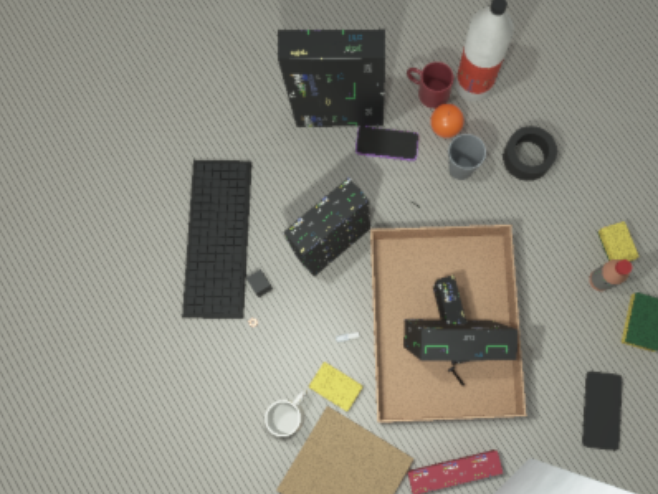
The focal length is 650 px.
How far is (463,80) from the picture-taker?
143.7cm

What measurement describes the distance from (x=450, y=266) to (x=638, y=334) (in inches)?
16.81

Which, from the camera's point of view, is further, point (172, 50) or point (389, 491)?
point (172, 50)

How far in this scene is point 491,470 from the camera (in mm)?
1269

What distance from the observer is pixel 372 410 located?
134.9 centimetres

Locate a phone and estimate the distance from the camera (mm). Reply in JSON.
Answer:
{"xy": [387, 142], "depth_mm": 1481}

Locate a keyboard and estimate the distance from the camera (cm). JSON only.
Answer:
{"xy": [217, 240], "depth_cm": 144.7}

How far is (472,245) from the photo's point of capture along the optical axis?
1.416 metres

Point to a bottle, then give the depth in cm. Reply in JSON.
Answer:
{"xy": [483, 52], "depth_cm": 129.6}

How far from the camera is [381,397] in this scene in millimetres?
1351

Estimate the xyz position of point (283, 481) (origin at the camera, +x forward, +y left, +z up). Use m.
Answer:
(1.307, 0.092, -0.480)

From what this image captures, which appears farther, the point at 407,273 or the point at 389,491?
the point at 407,273

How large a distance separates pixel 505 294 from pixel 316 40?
0.654 m

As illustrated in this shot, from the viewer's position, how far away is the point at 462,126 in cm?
144.1

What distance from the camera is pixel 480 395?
133.7 cm

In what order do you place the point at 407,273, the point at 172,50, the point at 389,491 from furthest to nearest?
the point at 172,50, the point at 407,273, the point at 389,491

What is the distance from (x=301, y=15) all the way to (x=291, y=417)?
3.073 feet

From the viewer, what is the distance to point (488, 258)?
140.7 centimetres

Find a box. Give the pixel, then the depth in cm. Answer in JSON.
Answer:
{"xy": [455, 471], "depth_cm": 127.3}

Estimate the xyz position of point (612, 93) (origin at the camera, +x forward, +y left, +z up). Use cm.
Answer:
(148.3, -66.6, 36.1)

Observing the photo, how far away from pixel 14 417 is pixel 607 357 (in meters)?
1.267
